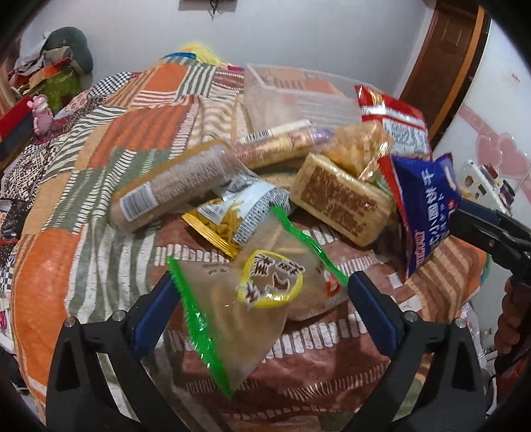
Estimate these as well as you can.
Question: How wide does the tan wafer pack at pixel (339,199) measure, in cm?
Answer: That'd be about 3.8cm.

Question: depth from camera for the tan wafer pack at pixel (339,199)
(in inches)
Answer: It's roughly 5.3in from the lens.

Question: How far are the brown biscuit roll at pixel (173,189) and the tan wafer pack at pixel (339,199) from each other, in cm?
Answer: They're about 12.2cm apart.

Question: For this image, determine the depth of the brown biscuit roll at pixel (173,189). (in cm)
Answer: Roughly 14.4cm from the viewpoint.

